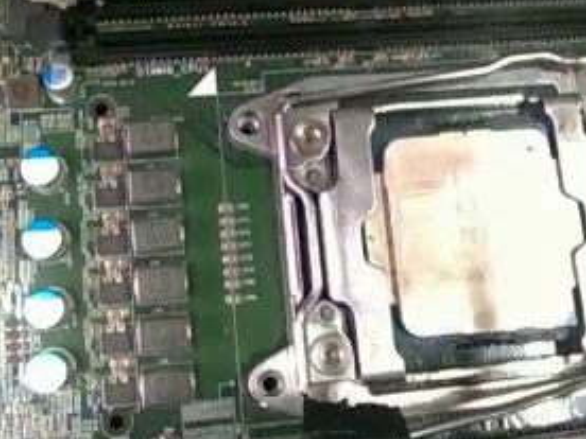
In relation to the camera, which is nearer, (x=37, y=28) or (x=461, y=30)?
(x=37, y=28)

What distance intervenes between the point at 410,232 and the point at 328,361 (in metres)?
0.033

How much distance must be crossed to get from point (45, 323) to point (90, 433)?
2.5cm

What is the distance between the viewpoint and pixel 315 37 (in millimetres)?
193

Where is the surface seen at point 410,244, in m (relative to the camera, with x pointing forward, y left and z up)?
(0.184, -0.026, -0.005)

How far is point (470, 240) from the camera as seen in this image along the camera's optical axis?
0.185 metres

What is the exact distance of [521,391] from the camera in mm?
189

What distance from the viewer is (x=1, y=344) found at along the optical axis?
18.0 centimetres

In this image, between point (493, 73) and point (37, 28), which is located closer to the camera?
point (37, 28)

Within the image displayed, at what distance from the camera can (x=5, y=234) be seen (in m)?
0.182

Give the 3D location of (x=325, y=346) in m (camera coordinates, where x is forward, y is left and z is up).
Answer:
(0.182, -0.007, -0.027)

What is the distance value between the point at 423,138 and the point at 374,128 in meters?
0.012

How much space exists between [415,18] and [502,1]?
23mm

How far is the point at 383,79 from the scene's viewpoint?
19.4 centimetres

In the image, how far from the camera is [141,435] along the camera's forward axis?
18.1 centimetres

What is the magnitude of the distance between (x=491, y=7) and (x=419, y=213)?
56 millimetres

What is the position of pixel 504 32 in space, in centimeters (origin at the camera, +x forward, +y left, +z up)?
(19.8, -5.1, 4.5)

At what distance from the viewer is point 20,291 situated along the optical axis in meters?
0.181

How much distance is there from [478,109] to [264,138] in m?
0.051

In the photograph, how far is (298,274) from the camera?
18.5 centimetres
